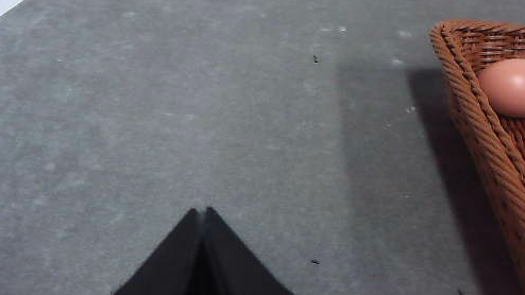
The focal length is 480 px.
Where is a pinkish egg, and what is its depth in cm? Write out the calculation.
Position in the image: (507, 81)
Edges: (506, 59), (506, 115)
Apparent size = 115 - 59 = 56 px
Real size: about 4.2 cm
Distance from the camera = focal length * real size / apparent size = 480 * 4.2 / 56 = 36.0 cm
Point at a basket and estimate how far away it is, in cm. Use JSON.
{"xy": [500, 141], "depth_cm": 25.7}
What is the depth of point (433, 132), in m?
0.375
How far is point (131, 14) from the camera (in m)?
0.565
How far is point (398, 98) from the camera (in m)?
0.417
